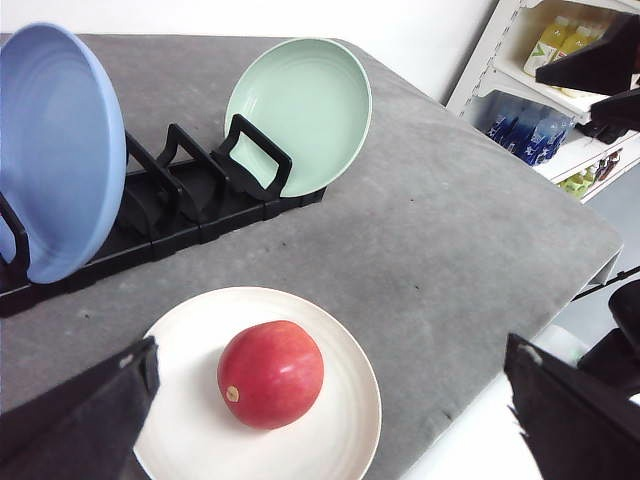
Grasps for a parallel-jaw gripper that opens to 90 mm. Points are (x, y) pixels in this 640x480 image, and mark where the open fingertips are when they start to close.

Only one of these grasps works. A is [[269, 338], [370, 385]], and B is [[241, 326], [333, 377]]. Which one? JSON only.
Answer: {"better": "B", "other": "finger_hits_object"}

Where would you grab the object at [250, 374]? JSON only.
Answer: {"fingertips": [[216, 350], [325, 397]]}

